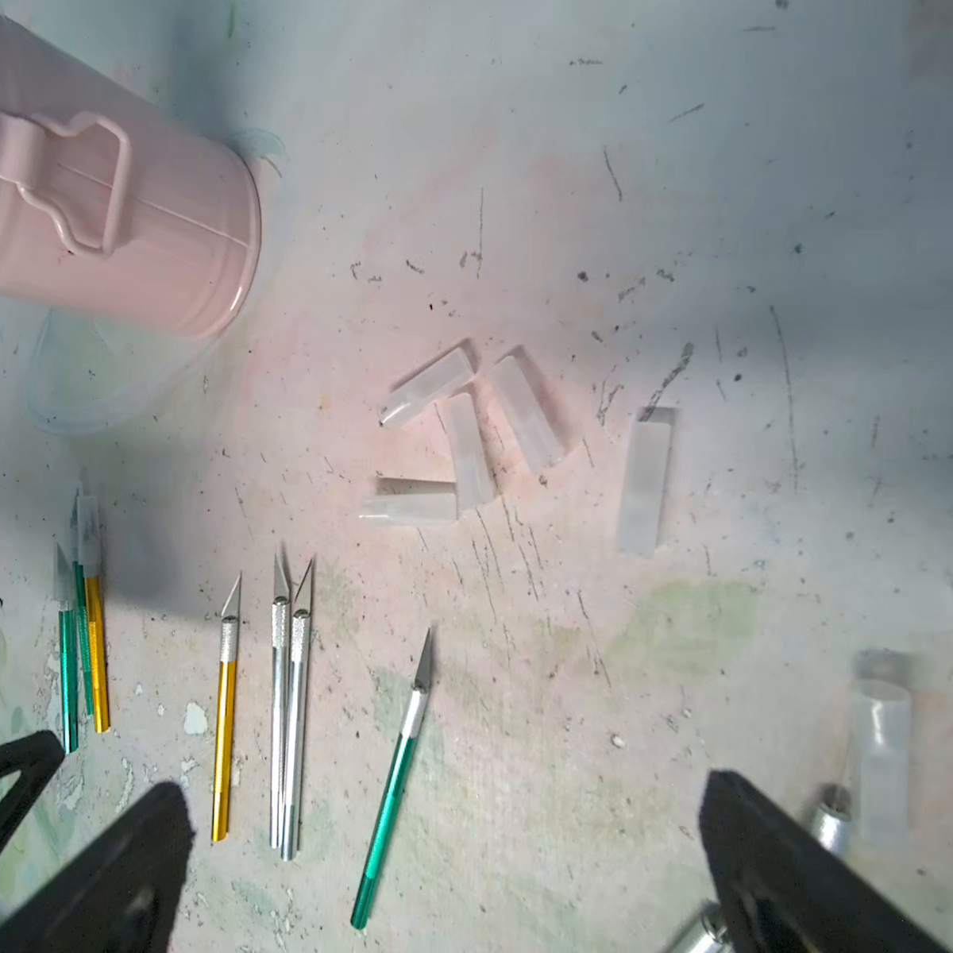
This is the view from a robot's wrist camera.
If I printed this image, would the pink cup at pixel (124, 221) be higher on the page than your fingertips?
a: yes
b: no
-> a
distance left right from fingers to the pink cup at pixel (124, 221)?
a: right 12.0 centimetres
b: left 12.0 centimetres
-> b
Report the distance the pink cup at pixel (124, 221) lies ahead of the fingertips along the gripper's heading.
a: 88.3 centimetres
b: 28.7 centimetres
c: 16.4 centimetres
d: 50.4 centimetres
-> c
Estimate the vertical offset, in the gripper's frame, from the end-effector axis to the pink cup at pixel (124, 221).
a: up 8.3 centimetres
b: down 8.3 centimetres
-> a
